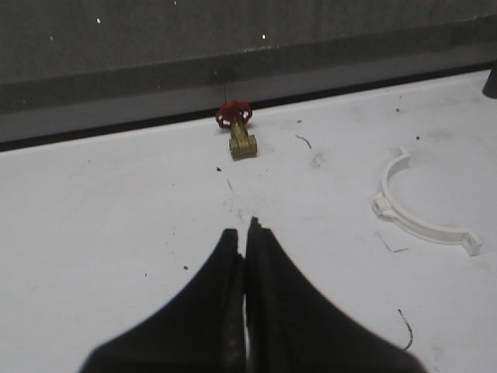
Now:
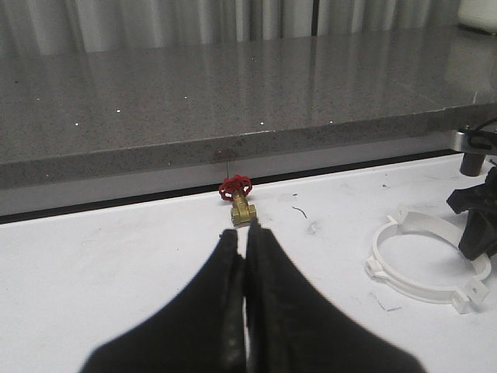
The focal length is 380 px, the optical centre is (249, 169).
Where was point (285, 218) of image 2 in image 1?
[288, 148]
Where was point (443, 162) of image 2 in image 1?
[465, 81]
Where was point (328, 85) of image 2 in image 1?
out of view
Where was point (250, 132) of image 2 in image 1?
[250, 48]
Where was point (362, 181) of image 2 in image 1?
[374, 104]
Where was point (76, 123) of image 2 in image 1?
[51, 37]
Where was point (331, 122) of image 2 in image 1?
[343, 35]
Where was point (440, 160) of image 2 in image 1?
[462, 78]
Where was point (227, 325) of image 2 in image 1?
on the gripper
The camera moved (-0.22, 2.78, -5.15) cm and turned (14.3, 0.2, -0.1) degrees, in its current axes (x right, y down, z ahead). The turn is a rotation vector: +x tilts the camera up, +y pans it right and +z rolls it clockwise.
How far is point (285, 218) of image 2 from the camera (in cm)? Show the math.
In image 1: (288, 148)
Lens distortion: small
Corrected for the turn = (288, 148) rotated by (-14.3, -0.2, 0.1) degrees = (287, 244)
Disparity in y = 244 - 218 = 26 px
Pixels from centre = 244 - 169 = 75 px
Depth = (focal length * move down - pixels from centre * move ahead) / disparity = (380 * 2.78 - 75 * (-5.15)) / 26 = (1056.4 - (-386.25)) / 26 = 1442.65 / 26 = 55.5 cm
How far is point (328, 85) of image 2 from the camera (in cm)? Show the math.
In image 1: out of view, so can't triangulate
Depth ≈ 77.0 cm
